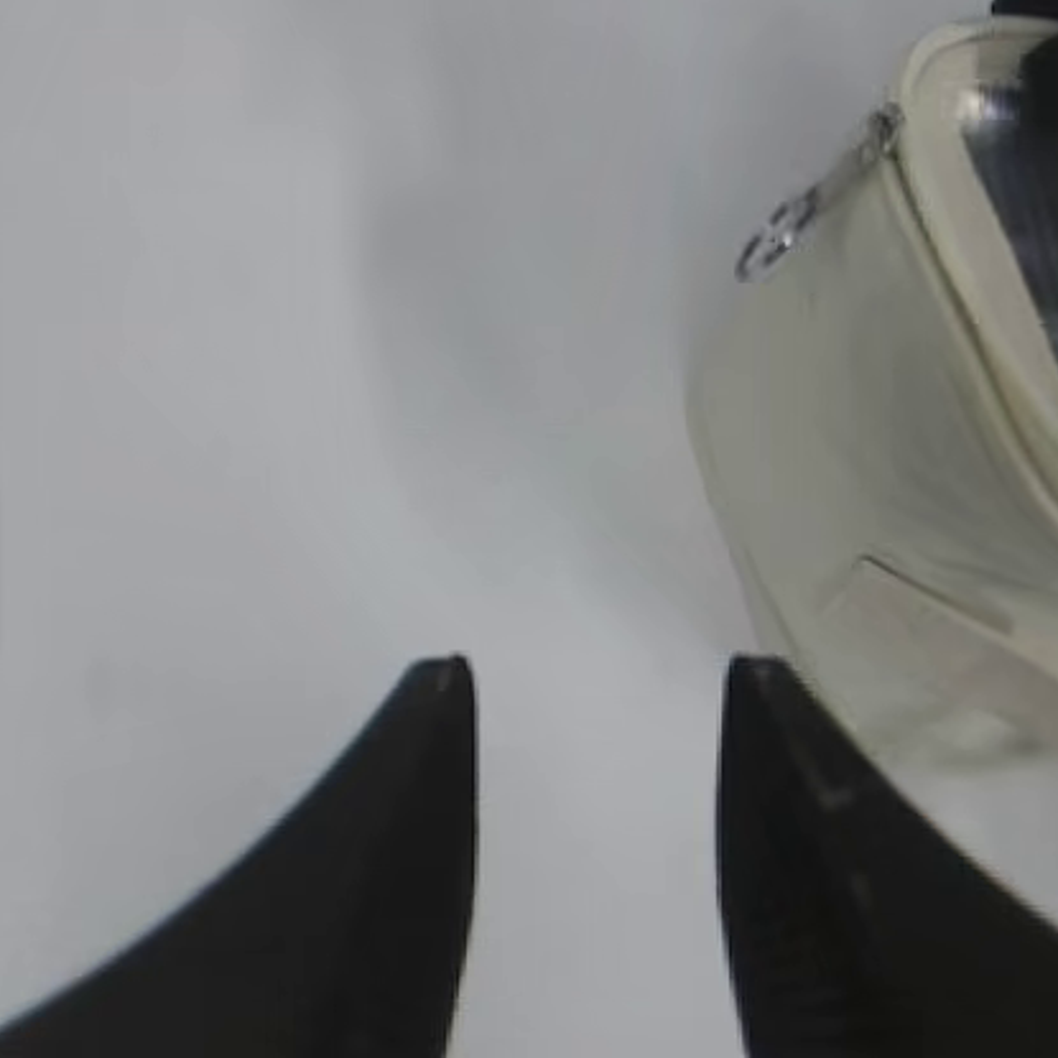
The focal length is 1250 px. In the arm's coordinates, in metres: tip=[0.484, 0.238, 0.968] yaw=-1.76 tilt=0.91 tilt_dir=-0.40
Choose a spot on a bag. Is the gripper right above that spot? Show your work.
Bag: pixel (903, 498)
Where the gripper would land: (347, 969)
Error right in the image ≈ 0.103 m
Error up in the image ≈ 0.092 m
Image right, in the arm's axes = (cos(yaw), sin(yaw)) = (cos(-1.76), sin(-1.76)) = (-0.188, -0.982)
Image up, in the arm's axes = (-sin(yaw), cos(yaw)) = (0.982, -0.188)
Move = error right × image right + error up × image up = 0.103 × (-0.188, -0.982) + 0.092 × (0.982, -0.188) = (0.071, -0.118) m
New position = tip + move = (0.484, 0.238) + (0.071, -0.118) = (0.555, 0.120) m
Length of the move = √(0.071² + (-0.118)²) = 0.138 m
Lined up (within 0.02 m)? 0.138 ≥ 0.02, so no
